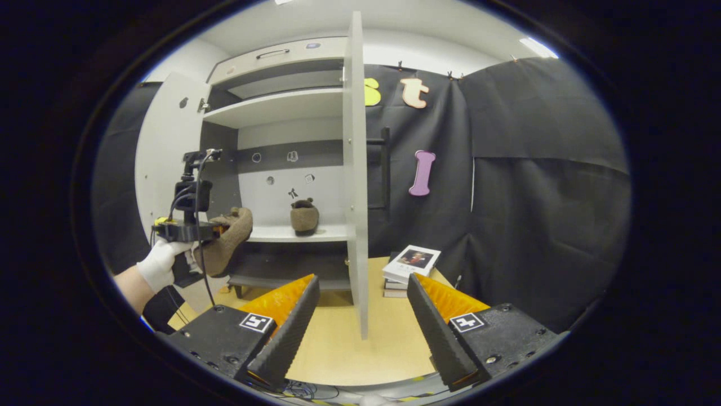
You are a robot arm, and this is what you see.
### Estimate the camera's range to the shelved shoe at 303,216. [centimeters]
I'd estimate 48.1 centimeters.

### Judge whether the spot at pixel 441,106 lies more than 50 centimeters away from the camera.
Yes

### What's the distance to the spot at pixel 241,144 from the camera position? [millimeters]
The camera is 618 millimeters from the spot at pixel 241,144.

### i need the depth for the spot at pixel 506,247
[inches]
Somewhere near 28.8 inches.

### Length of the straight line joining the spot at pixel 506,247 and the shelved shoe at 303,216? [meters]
~1.020 meters

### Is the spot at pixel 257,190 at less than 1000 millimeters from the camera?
Yes

